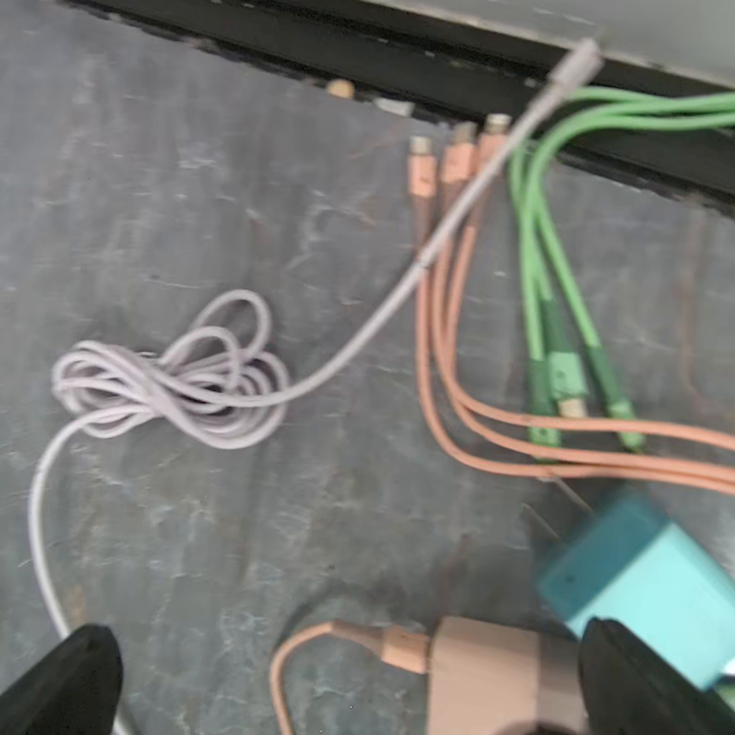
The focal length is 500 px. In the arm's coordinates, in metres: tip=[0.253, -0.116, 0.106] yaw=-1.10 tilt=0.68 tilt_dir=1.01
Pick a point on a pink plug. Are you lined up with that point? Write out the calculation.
Pink plug: pixel (491, 696)
Going straight down, the gripper lands at: (441, 534)
Error right in the picture ≈ 0.019 m
Error up in the picture ≈ -0.038 m
Picture right, in the arm's axes = (cos(yaw), sin(yaw)) = (cos(-1.10), sin(-1.10)) = (0.454, -0.891)
Picture up, in the arm's axes = (-sin(yaw), cos(yaw)) = (0.891, 0.454)
Move = error right × picture right + error up × picture up = 0.019 × (0.454, -0.891) + (-0.038) × (0.891, 0.454) = (-0.025, -0.034) m
Target = tip + move = (0.253, -0.116) + (-0.025, -0.034) = (0.228, -0.150) m
Length of the move = √((-0.025)² + (-0.034)²) = 0.042 m
Lined up (within 0.02 m)? 0.042 ≥ 0.02, so no
